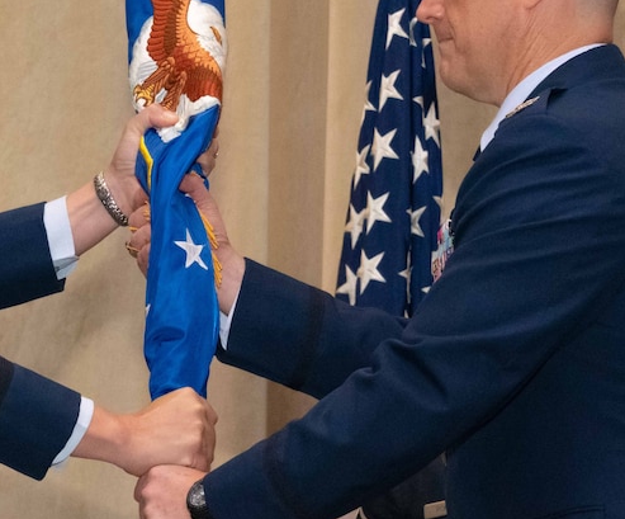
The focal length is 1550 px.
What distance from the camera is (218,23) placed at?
2524mm

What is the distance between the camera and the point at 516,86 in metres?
2.29

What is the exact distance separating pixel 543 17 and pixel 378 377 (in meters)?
0.60

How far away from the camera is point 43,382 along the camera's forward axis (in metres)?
2.27

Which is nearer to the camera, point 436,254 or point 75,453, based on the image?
point 75,453

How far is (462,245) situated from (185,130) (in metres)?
0.58

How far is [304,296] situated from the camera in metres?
2.73

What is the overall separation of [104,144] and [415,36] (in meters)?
0.75

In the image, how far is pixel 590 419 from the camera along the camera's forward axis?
1.95 metres

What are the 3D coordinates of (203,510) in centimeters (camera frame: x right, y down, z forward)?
(-15, 36, 219)

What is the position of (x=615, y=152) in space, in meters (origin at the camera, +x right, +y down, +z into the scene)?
(0.38, -0.13, 2.04)

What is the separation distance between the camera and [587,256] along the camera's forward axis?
6.49 feet

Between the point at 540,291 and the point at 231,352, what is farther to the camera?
the point at 231,352

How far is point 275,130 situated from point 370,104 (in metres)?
0.50

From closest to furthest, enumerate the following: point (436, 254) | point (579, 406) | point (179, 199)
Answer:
1. point (579, 406)
2. point (179, 199)
3. point (436, 254)

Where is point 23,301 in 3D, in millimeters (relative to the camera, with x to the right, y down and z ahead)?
(-513, 73, 2731)

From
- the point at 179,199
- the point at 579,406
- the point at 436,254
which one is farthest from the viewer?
the point at 436,254

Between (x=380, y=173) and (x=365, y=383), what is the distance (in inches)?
46.8

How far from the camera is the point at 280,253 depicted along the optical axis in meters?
3.72

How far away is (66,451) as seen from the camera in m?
2.28

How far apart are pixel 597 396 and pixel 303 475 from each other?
40cm

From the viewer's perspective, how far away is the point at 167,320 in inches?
93.5
